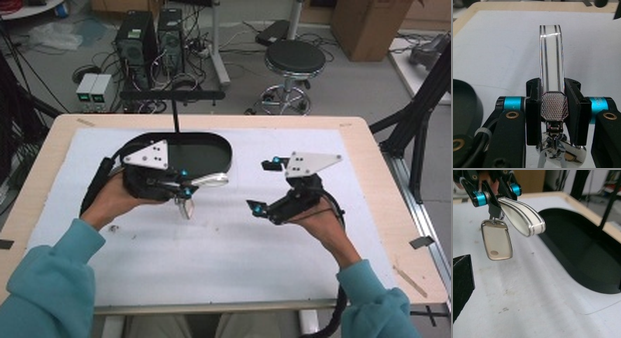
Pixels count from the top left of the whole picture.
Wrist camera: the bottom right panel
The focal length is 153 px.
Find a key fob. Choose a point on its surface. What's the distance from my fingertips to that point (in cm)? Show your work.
Where the fingertips would meet: pixel (541, 262), depth ≈ 11.2 cm
Key fob: pixel (496, 240), depth ≈ 22.1 cm
Ahead = object depth - fingertip depth = 22.1 - 11.2 = 10.9 cm
Right of the fingertips ≈ -5.6 cm
Down from the fingertips ≈ -2.6 cm
Total distance = √(ahead² + right² + down²) = √(10.9² + (-5.6)² + (-2.6)²) = 12.5 cm
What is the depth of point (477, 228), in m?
0.406
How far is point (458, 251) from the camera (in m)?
0.333
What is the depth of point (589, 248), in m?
0.376
